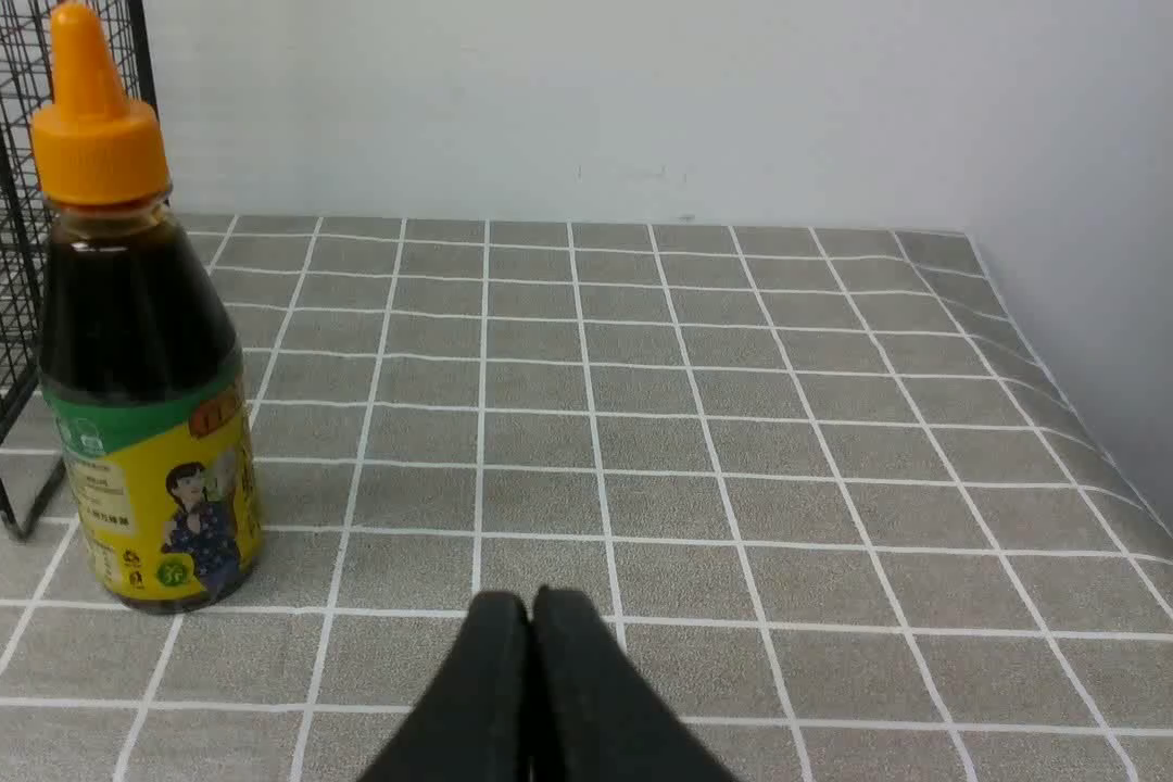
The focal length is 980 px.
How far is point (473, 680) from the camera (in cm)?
9.2
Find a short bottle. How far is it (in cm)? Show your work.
Pixel: (140, 403)
Endpoints: (41, 331), (211, 283)
Span in pixels = sqrt((211 - 41)^2 + (331 - 283)^2) = 177 px
Physical span ≈ 4.6 cm
Distance = focal length * physical span / span in pixels = 980 * 4.6 / 177 = 25.5 cm
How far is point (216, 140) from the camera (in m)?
0.57
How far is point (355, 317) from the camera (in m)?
0.49
